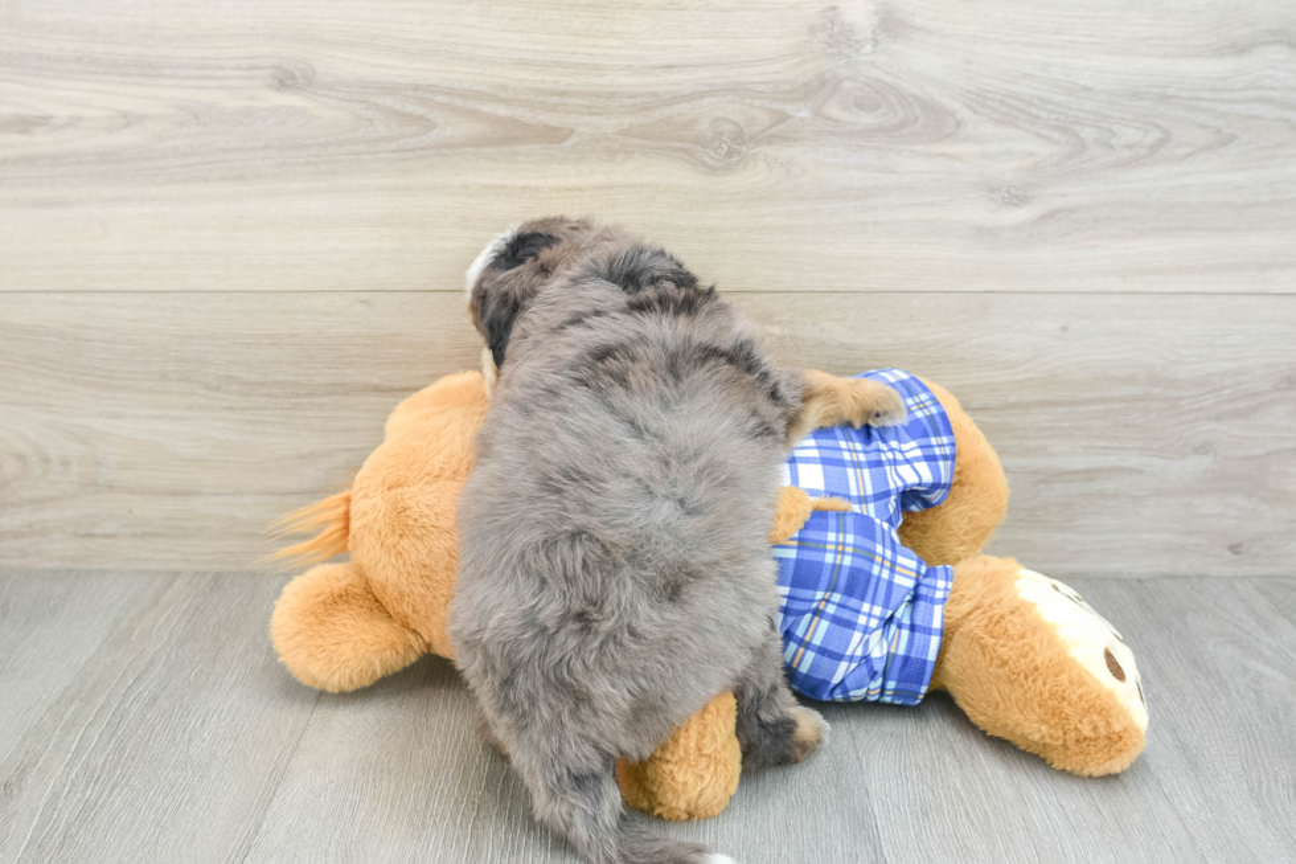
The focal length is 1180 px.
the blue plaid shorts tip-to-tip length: 19.0cm
